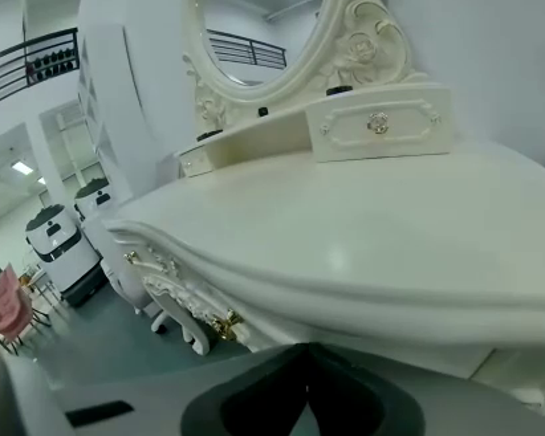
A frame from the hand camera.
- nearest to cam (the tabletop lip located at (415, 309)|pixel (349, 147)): the tabletop lip located at (415, 309)
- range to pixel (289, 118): 0.379 meters
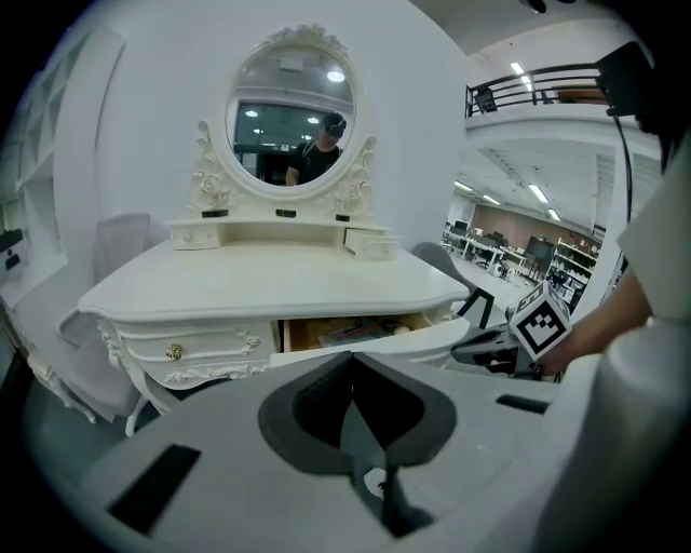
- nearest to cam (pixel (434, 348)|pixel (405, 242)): pixel (434, 348)
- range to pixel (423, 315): 0.370 meters
